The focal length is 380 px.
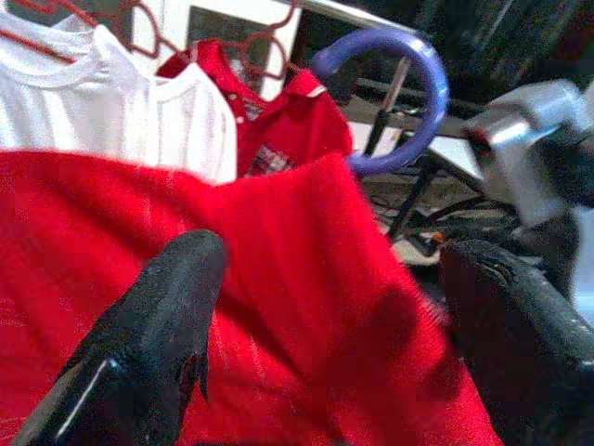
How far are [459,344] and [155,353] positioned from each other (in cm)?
6.9

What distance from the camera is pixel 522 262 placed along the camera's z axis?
0.256 feet

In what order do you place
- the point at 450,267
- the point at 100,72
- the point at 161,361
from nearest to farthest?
1. the point at 161,361
2. the point at 450,267
3. the point at 100,72

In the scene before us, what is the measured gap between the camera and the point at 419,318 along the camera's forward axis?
0.343 ft

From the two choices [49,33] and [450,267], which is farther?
[49,33]

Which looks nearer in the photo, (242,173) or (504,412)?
(504,412)

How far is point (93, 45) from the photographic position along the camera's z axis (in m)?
0.438

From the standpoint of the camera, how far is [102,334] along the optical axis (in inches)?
2.37

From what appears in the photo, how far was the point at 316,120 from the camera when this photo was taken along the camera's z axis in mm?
651

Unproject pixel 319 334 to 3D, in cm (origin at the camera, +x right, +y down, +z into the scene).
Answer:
(0.6, 3.6, 11.9)

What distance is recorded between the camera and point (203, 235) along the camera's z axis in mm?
94

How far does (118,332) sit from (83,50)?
0.508 meters

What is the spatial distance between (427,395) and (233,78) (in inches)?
25.94

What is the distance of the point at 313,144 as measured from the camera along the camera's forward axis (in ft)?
2.188

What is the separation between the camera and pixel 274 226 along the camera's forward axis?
0.121m

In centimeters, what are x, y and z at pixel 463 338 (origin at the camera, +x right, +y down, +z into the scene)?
(3.8, 2.7, 8.8)

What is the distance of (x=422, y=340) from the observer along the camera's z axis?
0.339 ft

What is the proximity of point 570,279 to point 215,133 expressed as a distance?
0.477m

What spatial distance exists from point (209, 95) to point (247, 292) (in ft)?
1.455

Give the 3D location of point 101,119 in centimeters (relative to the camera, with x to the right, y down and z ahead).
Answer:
(-25.8, -13.3, 47.9)

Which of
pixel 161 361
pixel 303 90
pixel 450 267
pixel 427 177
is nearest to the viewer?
pixel 161 361

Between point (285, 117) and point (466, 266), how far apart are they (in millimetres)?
606

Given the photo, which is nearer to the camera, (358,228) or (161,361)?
(161,361)
